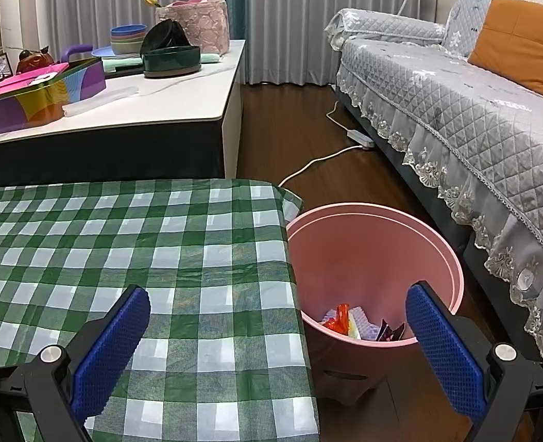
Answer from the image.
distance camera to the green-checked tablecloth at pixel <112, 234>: 36.2 cm
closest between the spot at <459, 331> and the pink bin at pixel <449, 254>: the spot at <459, 331>
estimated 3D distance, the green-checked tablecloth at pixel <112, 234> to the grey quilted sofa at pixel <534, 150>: 67.3 cm
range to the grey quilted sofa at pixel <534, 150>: 40.0 cm
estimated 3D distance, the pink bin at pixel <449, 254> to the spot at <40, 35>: 237.6 cm
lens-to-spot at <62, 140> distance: 39.9 cm
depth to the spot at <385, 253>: 48.8 cm
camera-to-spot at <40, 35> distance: 138.6 cm
